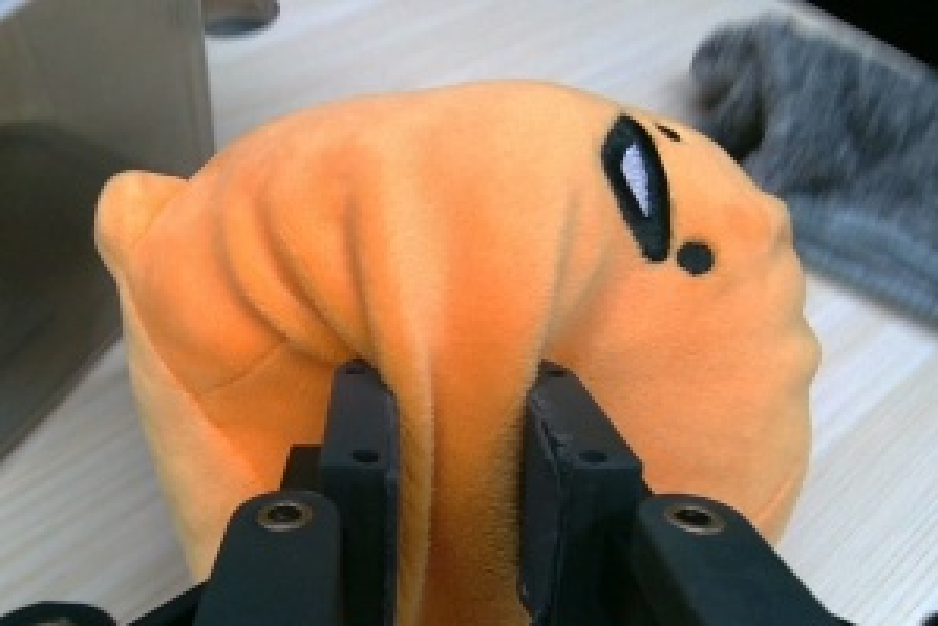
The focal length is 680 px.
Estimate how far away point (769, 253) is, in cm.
10.6
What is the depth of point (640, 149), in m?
0.102
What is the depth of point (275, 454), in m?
0.117
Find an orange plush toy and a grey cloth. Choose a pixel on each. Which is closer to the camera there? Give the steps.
Orange plush toy: pixel (457, 234), depth ~ 9.2 cm
Grey cloth: pixel (908, 165), depth ~ 25.5 cm
Comparison: 9.2 < 25.5
Closer: orange plush toy
